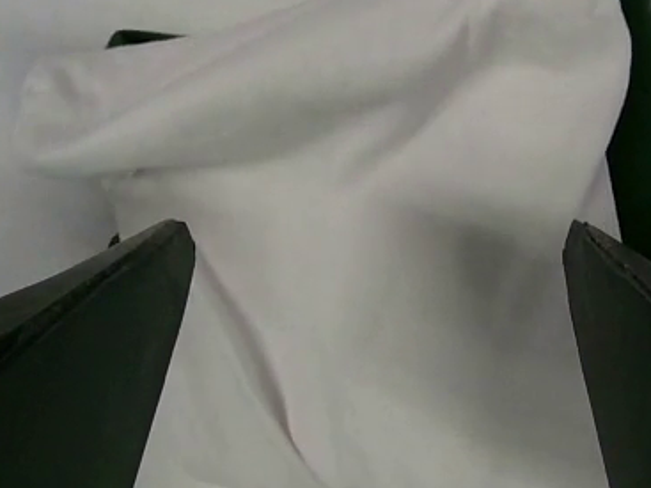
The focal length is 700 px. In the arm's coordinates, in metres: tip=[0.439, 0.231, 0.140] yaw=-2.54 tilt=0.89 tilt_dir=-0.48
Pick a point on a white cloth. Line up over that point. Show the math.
White cloth: pixel (376, 155)
Where the gripper would land: (512, 187)
Offset right in the picture ≈ -0.053 m
Offset up in the picture ≈ 0.006 m
Picture right, in the arm's axes = (cos(yaw), sin(yaw)) = (cos(-2.54), sin(-2.54)) = (-0.824, -0.566)
Picture up, in the arm's axes = (-sin(yaw), cos(yaw)) = (0.566, -0.824)
Move = offset right × picture right + offset up × picture up = -0.053 × (-0.824, -0.566) + 0.006 × (0.566, -0.824) = (0.047, 0.025) m
Target = tip + move = (0.439, 0.231) + (0.047, 0.025) = (0.486, 0.256) m
Distance to move = √(0.047² + 0.025²) = 0.053 m
Already lined up (within 0.02 m)? 0.053 ≥ 0.02, so no
